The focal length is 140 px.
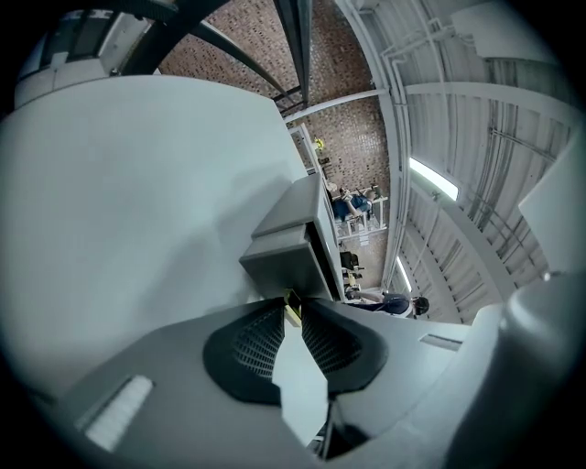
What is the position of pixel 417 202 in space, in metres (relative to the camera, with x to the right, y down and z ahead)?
(3.216, -0.777, 2.810)

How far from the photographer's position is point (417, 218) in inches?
119.93

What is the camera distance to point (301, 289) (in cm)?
12.0

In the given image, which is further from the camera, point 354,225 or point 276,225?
point 354,225

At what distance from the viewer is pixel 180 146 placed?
0.245ft

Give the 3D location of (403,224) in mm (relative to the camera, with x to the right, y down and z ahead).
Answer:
(3081, -228, 3268)

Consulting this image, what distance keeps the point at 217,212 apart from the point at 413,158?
2.955 meters

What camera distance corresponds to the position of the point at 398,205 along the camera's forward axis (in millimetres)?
3320

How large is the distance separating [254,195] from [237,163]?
40 mm

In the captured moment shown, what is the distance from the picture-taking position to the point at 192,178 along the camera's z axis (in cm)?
8.3

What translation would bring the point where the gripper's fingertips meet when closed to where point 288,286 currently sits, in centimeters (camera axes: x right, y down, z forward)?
(-1.1, -0.6, 0.9)

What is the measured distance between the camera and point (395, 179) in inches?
113.10

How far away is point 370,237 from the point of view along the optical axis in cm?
413.0

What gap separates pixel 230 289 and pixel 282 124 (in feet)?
1.706

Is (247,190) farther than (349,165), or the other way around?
(349,165)

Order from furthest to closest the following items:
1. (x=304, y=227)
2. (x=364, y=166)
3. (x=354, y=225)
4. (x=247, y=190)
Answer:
(x=354, y=225)
(x=364, y=166)
(x=247, y=190)
(x=304, y=227)

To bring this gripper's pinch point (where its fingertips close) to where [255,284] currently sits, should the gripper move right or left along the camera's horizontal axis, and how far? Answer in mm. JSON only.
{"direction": "left", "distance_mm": 40}

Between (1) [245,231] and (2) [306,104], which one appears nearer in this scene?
(1) [245,231]

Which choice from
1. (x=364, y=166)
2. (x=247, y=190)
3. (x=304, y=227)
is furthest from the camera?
(x=364, y=166)

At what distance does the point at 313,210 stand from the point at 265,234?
45 millimetres

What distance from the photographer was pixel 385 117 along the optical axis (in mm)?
2029

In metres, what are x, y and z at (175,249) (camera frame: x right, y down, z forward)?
(-0.064, 0.009, 0.063)

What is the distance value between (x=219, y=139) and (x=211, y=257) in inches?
4.60

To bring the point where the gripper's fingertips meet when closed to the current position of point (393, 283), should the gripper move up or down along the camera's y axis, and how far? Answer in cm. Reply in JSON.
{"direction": "down", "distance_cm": 198.1}

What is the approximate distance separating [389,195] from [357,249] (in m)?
2.070

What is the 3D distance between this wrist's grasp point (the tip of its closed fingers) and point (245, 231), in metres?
0.076

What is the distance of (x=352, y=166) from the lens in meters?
2.895
